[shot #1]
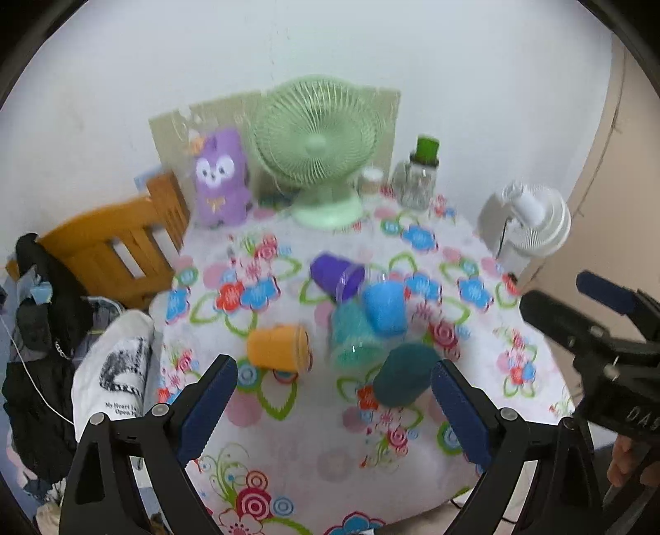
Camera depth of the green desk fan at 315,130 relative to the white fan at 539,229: closer.
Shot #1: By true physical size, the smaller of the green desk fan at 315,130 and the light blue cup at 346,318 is the light blue cup.
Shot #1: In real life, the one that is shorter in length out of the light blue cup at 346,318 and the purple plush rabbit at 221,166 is the light blue cup.
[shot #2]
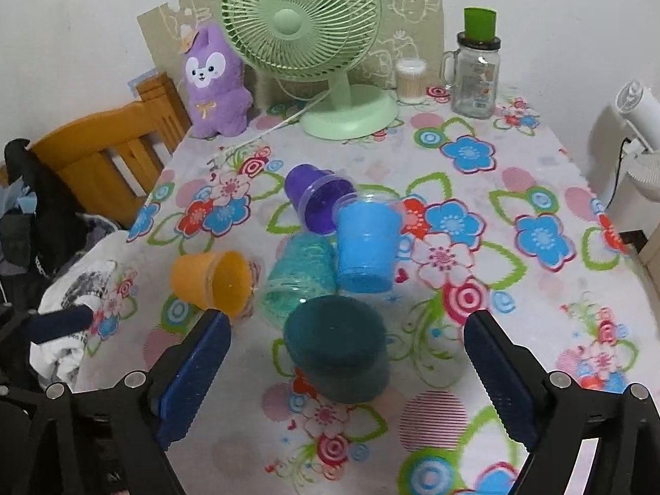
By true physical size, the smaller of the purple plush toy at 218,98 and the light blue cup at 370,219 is the light blue cup.
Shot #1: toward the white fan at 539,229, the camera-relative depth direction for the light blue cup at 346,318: farther
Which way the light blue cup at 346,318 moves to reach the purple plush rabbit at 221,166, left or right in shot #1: left.
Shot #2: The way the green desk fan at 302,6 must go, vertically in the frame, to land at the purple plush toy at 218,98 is down.
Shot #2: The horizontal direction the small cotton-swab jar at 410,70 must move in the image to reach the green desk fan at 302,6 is left.
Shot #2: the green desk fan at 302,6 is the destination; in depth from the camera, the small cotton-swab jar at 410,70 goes closer
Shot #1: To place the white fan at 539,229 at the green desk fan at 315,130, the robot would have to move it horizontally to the left in the image.
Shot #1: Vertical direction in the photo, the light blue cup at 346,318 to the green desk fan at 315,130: up.
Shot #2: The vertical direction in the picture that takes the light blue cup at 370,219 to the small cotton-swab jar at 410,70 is up.
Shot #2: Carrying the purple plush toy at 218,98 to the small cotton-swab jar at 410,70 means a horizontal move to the right in the frame.
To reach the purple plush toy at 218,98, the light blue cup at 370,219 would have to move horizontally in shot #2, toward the left.
